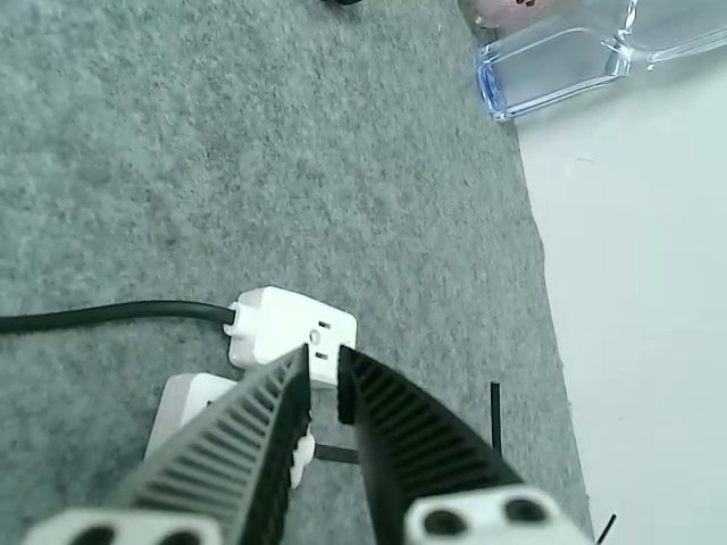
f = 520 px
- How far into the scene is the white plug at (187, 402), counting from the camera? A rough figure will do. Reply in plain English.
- The distance from the camera to the white plug at (187, 402) is 13 centimetres.
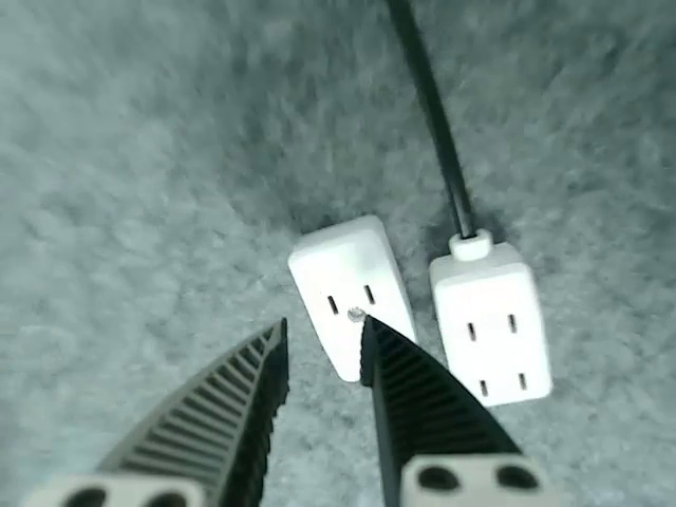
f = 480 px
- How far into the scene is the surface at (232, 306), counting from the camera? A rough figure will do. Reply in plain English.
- The distance from the camera to the surface at (232, 306) is 17 centimetres.
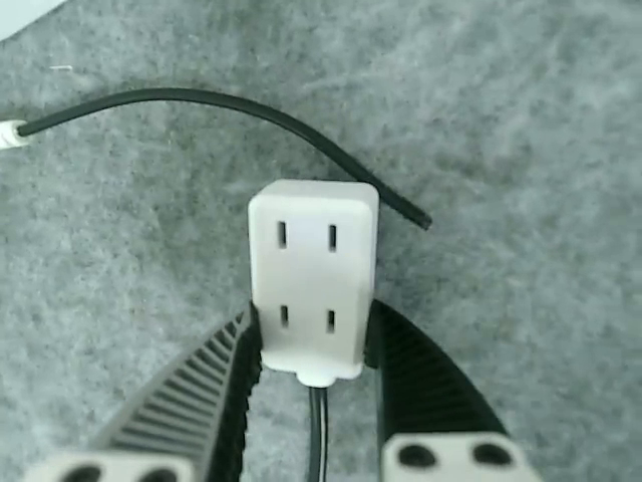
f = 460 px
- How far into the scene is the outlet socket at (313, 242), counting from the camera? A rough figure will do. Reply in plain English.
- The distance from the camera to the outlet socket at (313, 242) is 10 centimetres.
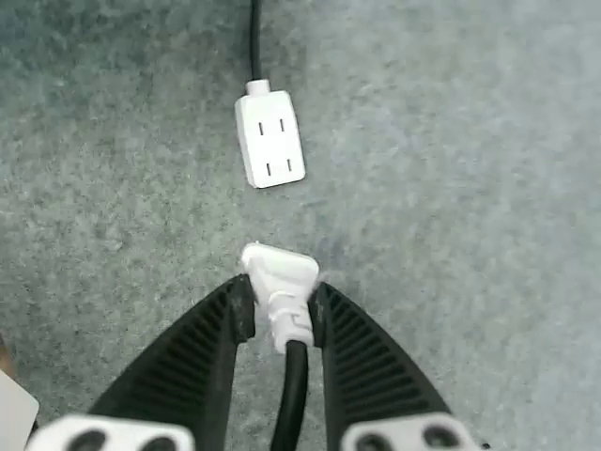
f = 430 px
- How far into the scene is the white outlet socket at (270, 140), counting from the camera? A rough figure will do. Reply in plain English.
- The distance from the camera to the white outlet socket at (270, 140) is 25 centimetres.
